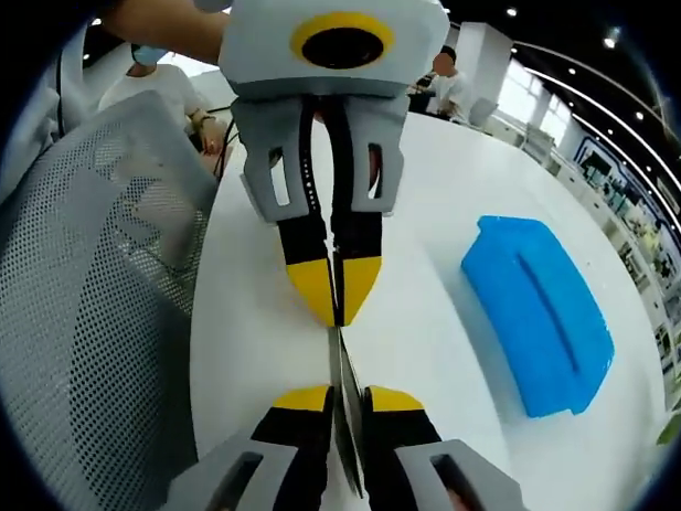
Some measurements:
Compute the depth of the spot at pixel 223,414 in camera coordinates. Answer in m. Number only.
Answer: 0.097
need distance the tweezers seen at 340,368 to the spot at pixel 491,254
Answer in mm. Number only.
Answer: 138
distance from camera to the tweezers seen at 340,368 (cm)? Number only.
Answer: 12.5
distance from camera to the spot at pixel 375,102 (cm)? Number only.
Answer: 8.9
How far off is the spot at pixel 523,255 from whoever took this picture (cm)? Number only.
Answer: 20.7
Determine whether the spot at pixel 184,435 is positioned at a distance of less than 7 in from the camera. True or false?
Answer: true
